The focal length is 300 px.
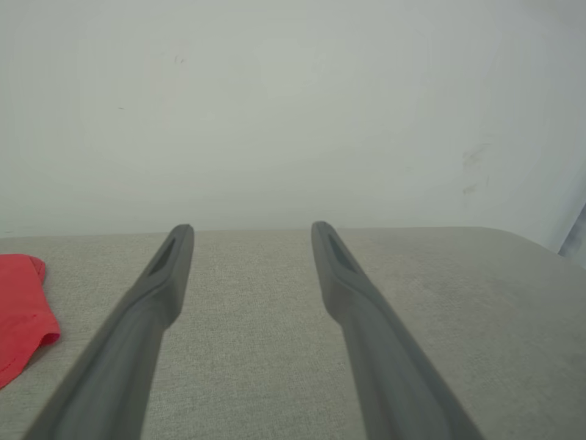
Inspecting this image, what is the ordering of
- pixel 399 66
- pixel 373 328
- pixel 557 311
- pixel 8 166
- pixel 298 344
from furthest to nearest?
pixel 399 66
pixel 8 166
pixel 557 311
pixel 298 344
pixel 373 328

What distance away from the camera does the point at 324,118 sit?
63.6 centimetres

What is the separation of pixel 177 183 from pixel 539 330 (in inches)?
23.89

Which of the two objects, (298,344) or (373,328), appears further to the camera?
(298,344)

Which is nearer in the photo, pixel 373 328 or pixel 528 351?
pixel 373 328

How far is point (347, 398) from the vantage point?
9.52 inches

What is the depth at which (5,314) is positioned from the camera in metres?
0.227

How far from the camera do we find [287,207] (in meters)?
0.702

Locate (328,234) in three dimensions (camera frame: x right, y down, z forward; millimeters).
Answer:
(11, 5, 98)

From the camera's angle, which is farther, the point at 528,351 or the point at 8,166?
the point at 8,166

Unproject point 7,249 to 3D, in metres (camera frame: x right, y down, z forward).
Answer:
(-0.378, 0.039, 0.354)

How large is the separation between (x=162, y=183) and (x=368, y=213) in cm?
50.3

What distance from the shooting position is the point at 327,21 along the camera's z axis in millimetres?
555

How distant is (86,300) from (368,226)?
2.156 feet

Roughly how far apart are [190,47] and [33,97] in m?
0.287

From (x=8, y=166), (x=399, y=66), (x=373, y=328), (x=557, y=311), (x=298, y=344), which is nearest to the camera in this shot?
(x=373, y=328)

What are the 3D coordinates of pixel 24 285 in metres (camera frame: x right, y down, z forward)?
(-0.260, 0.064, 0.262)

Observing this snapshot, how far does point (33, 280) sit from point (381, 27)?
2.298 ft

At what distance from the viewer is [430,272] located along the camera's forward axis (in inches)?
16.92

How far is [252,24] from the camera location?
51.9 centimetres

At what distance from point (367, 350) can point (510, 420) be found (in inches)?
10.95

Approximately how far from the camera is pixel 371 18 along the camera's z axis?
577 millimetres

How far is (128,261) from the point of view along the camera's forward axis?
358mm
